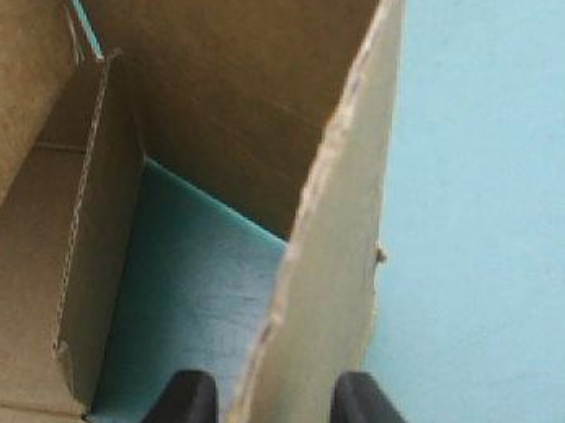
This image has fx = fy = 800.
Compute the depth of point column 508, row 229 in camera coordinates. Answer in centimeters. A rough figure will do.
29 cm
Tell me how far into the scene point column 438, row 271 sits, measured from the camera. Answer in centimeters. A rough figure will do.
29 cm
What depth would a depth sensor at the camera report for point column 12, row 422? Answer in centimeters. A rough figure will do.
28 cm
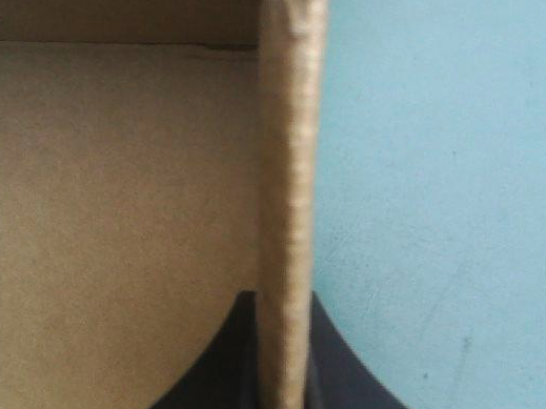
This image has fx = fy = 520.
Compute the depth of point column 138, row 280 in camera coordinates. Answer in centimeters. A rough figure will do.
19 cm
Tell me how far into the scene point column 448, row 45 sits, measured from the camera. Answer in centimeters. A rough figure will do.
43 cm
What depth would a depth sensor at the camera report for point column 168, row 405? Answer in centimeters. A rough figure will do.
7 cm
